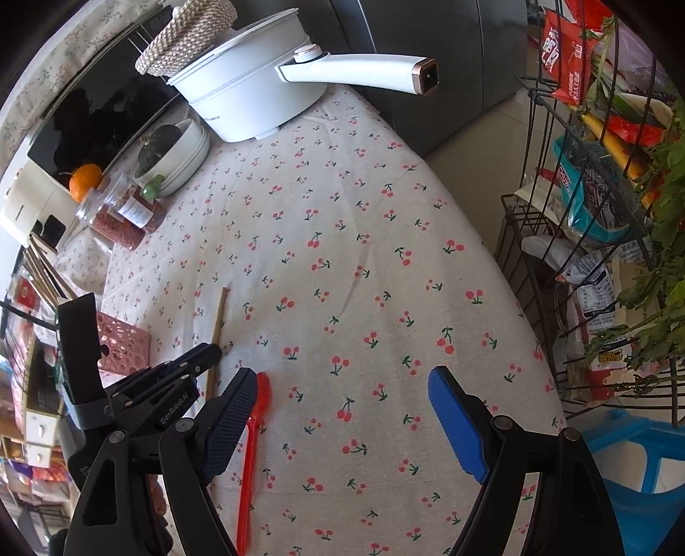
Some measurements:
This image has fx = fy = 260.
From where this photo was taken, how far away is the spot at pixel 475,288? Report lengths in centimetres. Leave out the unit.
19.2

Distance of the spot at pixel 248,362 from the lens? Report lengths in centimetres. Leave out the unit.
23.5

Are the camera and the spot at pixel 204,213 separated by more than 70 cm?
no

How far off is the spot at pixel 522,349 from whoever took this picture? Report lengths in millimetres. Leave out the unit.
165

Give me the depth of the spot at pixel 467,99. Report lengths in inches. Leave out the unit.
21.5

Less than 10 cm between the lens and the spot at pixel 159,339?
no

